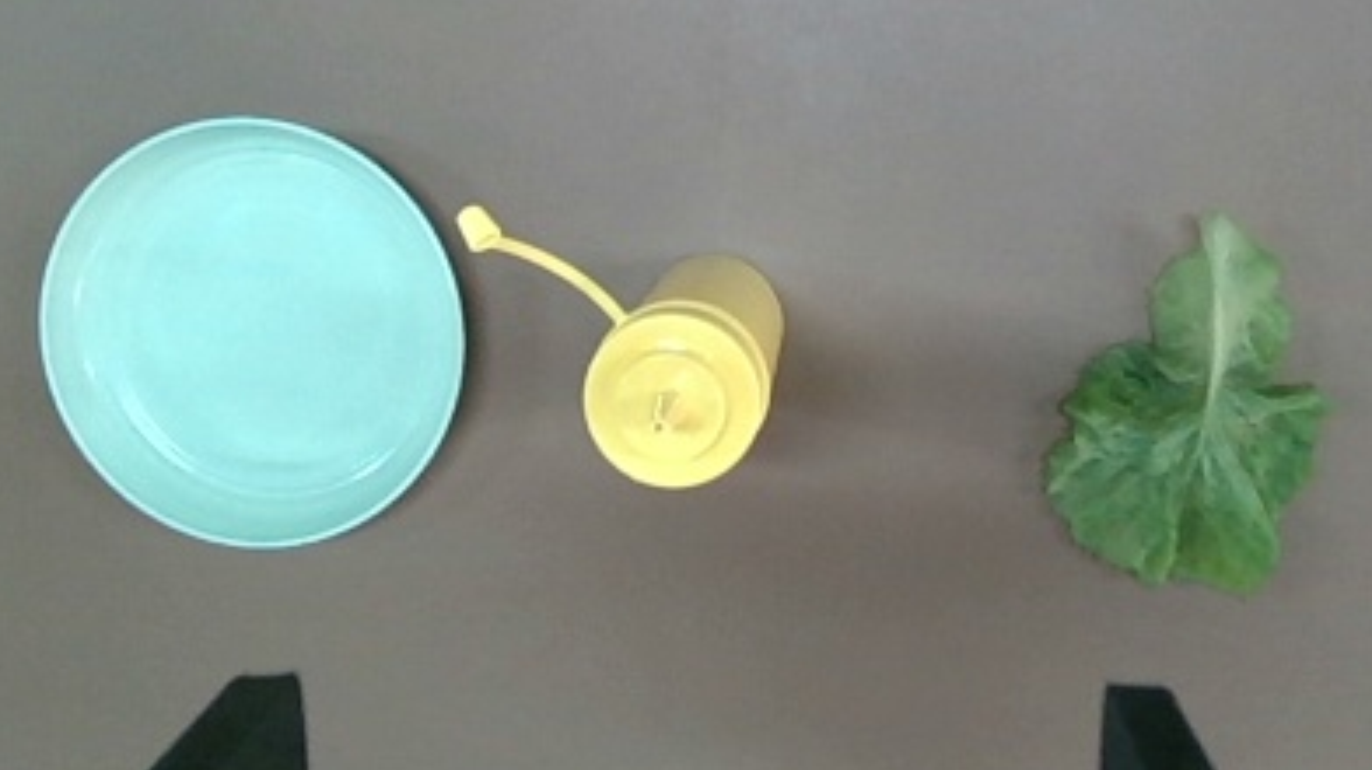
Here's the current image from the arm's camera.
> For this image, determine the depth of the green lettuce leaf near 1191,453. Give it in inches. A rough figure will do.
24 in
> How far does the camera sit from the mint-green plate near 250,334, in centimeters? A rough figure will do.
63 cm
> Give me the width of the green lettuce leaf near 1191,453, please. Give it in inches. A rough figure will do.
4 in
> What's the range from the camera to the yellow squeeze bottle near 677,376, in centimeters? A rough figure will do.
45 cm
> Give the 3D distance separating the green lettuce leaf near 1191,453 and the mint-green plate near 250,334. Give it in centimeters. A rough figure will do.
44 cm
